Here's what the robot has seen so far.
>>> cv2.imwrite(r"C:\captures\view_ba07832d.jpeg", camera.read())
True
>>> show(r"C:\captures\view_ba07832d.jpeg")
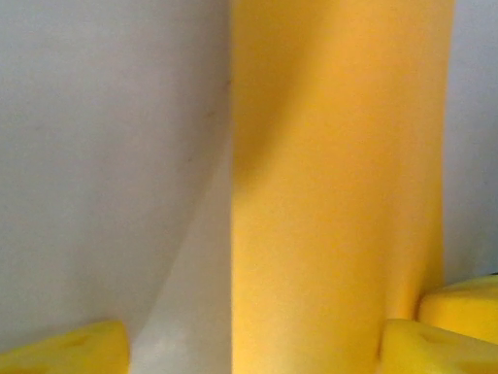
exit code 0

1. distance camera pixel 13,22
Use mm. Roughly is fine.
76 mm
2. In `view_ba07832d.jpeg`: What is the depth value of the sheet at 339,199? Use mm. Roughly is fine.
115 mm
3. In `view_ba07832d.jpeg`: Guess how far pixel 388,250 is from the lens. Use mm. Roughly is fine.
128 mm
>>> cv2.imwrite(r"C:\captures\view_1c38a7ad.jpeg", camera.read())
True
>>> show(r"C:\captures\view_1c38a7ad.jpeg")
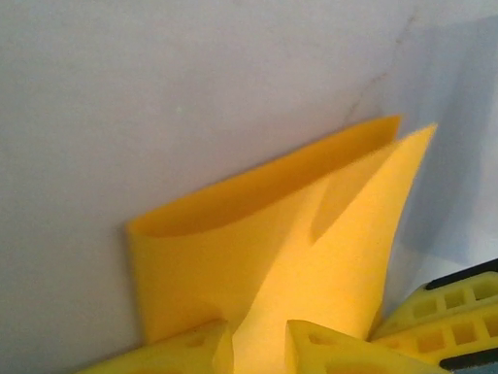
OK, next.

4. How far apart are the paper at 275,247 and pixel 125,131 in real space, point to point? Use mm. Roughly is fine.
49 mm
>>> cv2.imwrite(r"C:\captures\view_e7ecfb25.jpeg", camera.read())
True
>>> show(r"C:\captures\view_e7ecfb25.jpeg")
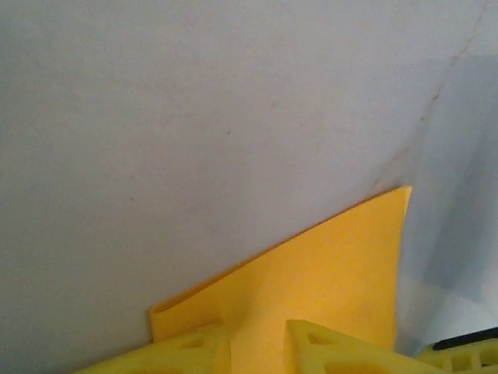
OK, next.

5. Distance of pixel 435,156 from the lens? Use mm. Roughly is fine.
148 mm
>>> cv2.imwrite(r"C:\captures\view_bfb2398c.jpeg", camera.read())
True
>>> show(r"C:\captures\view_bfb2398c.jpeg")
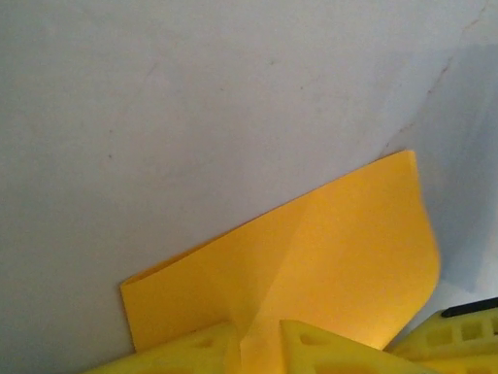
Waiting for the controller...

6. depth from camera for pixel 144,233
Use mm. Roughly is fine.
70 mm
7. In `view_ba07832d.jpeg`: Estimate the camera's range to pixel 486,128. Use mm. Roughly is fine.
147 mm
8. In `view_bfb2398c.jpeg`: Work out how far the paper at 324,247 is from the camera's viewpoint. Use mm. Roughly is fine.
109 mm
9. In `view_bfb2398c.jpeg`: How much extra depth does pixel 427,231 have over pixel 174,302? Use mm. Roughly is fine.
73 mm
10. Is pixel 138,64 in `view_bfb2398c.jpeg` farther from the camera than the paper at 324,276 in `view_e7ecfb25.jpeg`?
no
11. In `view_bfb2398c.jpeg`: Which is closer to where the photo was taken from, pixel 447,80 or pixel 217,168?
pixel 217,168
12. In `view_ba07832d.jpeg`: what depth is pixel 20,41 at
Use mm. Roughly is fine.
77 mm
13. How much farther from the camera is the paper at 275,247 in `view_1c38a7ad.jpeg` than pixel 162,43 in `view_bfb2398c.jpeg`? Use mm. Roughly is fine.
35 mm
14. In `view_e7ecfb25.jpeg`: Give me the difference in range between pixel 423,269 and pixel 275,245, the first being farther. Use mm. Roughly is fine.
65 mm
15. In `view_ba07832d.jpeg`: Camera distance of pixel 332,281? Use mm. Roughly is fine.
118 mm
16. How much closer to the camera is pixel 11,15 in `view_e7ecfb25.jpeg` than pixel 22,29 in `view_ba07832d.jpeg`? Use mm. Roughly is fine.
23 mm
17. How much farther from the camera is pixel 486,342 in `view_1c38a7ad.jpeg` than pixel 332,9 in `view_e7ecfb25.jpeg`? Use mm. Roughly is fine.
31 mm
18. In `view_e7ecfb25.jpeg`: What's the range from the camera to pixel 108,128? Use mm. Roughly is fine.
65 mm
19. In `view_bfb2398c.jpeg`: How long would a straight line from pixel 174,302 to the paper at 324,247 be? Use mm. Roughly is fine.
49 mm
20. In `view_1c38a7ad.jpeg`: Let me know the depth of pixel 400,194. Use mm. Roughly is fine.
147 mm
